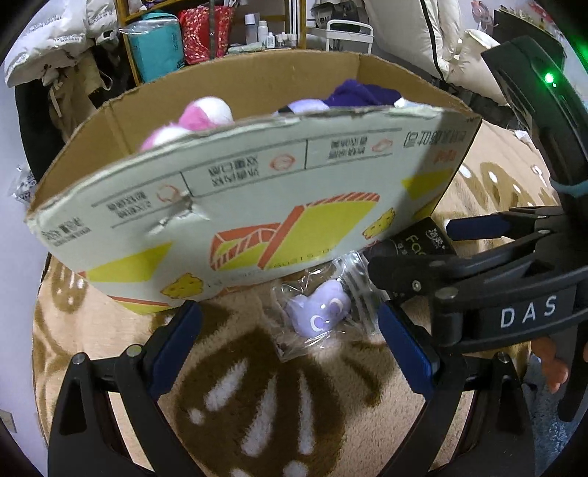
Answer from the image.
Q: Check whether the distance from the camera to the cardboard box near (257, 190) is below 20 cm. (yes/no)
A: Yes
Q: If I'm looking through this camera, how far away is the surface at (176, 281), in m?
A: Roughly 0.110 m
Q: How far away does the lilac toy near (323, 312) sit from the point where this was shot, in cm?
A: Roughly 13.1 cm
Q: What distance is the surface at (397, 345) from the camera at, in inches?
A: Roughly 3.3 in
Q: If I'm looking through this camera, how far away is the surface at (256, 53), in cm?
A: Roughly 14.1 cm
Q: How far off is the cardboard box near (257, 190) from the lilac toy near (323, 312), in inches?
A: Roughly 3.4 in
